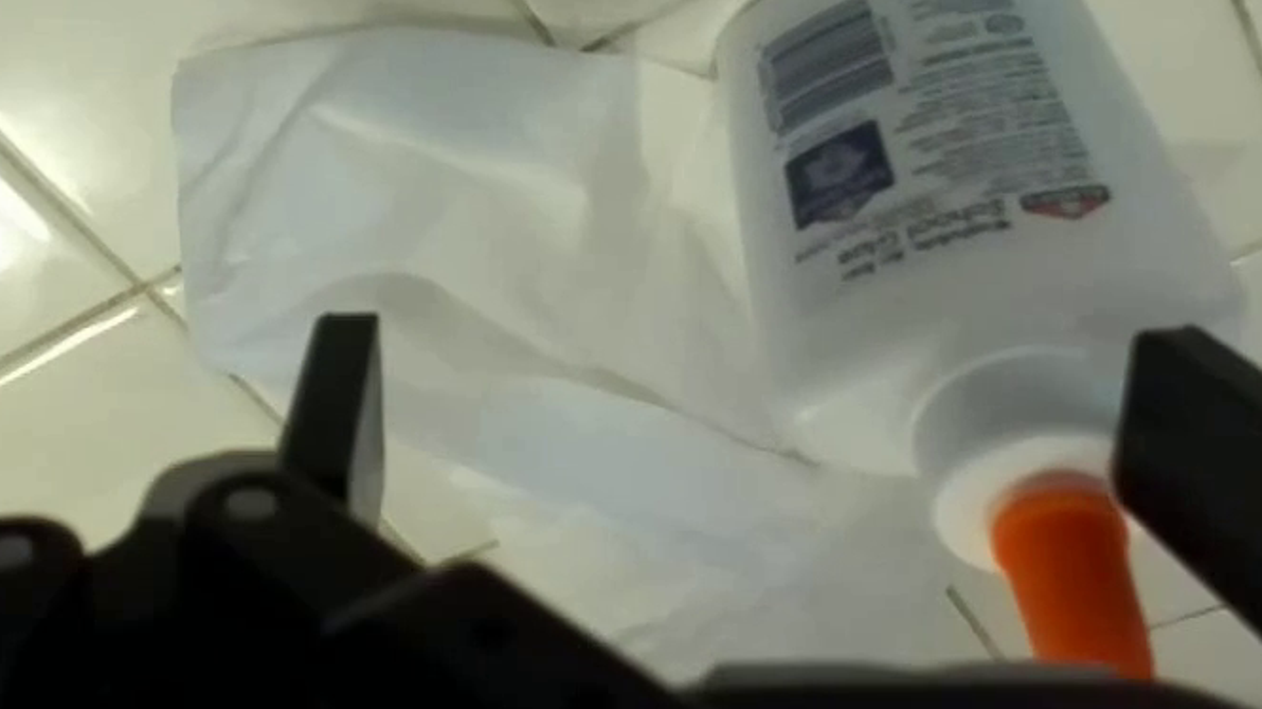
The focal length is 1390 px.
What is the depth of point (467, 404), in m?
0.33
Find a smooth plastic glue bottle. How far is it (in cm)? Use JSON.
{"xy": [980, 237], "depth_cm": 19.4}
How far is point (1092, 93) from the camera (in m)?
0.21
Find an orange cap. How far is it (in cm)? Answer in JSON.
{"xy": [1056, 522], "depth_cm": 17.7}
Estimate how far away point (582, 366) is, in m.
0.32
